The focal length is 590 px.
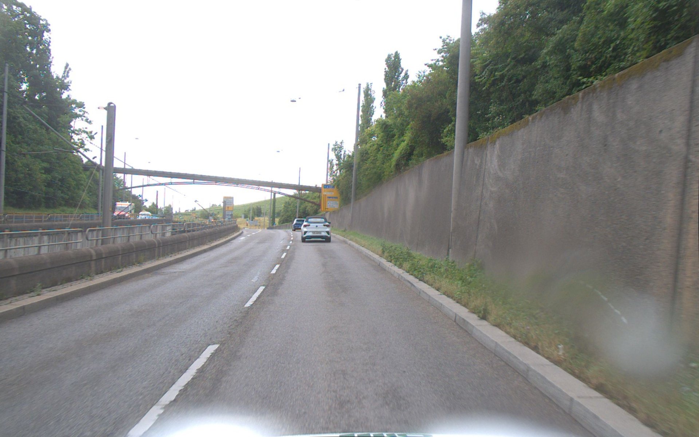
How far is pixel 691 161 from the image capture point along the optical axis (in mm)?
5955

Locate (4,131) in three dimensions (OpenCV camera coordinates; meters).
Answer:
(-27.85, -6.34, 46.65)

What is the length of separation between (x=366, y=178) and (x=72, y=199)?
129ft

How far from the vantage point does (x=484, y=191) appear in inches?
533

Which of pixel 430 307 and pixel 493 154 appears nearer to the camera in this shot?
pixel 430 307

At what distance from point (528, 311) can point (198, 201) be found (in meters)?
38.9

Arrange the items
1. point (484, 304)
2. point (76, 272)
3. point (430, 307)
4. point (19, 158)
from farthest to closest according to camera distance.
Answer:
1. point (19, 158)
2. point (76, 272)
3. point (430, 307)
4. point (484, 304)

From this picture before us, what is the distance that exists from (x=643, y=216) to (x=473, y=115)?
1289cm

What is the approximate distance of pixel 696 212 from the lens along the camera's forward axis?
18.9 feet

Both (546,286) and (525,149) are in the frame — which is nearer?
(546,286)

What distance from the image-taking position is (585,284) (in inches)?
311

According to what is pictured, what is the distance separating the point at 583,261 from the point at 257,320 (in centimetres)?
474

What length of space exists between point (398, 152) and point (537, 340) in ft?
96.3

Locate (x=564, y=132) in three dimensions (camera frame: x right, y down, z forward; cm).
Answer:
(331, -125, 931)

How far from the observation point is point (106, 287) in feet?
40.2

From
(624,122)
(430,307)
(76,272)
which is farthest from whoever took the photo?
(76,272)

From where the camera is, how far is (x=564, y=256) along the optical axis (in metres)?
8.74

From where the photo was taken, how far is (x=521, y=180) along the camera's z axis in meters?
11.1

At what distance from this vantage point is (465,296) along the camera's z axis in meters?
9.85

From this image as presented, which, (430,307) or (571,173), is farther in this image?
(430,307)

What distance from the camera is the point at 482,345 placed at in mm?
7302

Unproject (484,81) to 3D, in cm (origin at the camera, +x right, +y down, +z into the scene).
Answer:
(385, -380, 1754)

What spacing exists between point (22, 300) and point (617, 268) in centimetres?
904
